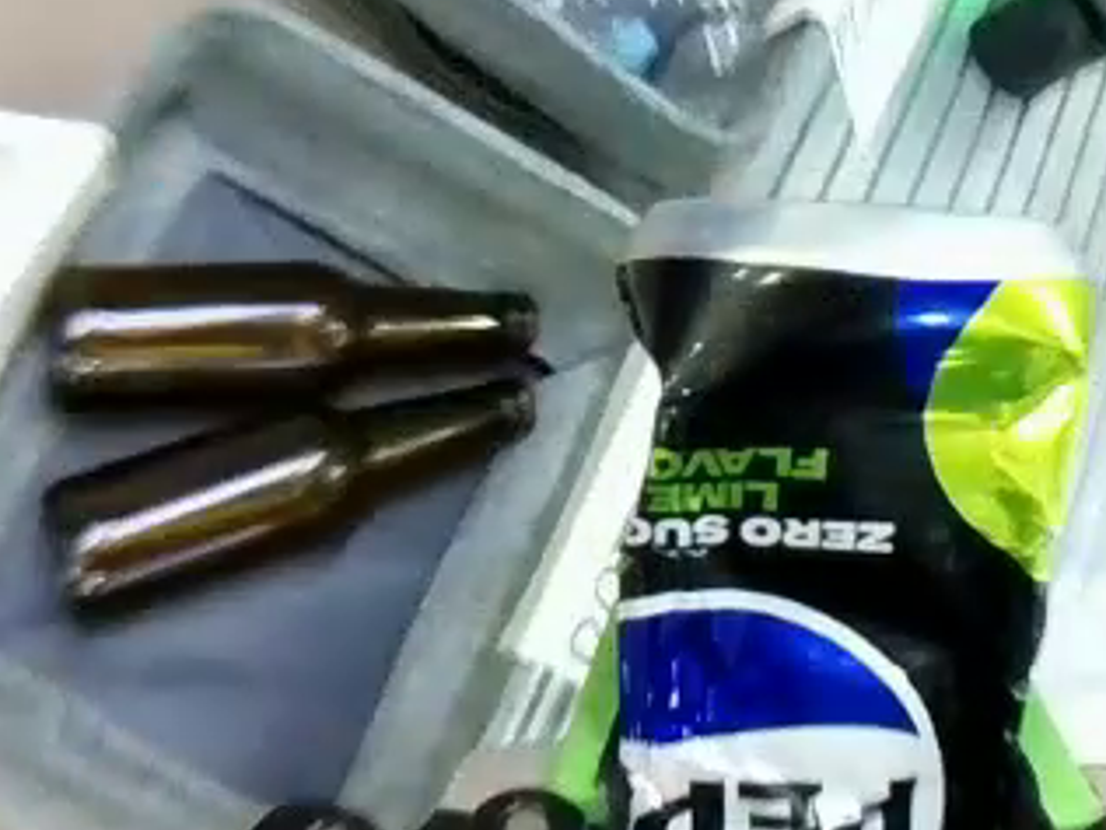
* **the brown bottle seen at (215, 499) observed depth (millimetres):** 438
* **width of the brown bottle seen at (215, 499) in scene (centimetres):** 4.6
